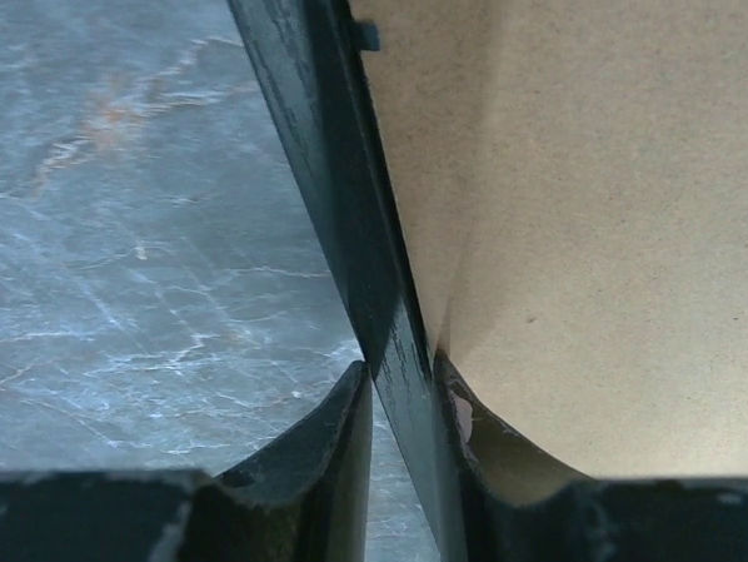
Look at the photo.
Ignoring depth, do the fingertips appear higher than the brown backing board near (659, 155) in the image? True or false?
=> False
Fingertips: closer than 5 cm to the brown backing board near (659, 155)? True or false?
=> False
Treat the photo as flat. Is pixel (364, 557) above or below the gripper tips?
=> Below
